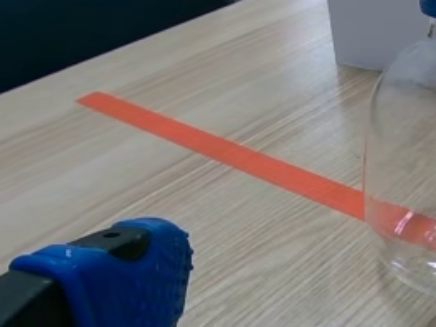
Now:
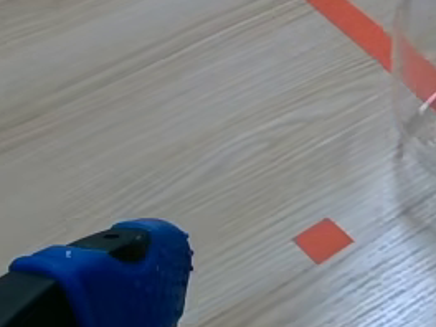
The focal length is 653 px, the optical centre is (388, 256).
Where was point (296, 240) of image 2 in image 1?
out of view
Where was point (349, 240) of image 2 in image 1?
out of view
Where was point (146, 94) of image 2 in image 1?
hidden
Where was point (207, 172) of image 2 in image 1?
out of view
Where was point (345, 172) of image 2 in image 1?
[330, 317]
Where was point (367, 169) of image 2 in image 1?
[353, 308]
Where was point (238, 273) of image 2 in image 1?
out of view
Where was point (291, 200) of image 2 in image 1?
out of view
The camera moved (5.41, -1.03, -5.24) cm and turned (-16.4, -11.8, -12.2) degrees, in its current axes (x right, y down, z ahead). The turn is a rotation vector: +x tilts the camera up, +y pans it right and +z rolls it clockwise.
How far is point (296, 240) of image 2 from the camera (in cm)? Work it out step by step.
Same point in image 1: out of view, so can't triangulate
Estimated depth: about 28.9 cm
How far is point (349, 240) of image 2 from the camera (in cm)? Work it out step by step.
Same point in image 1: out of view, so can't triangulate
Estimated depth: about 28.7 cm
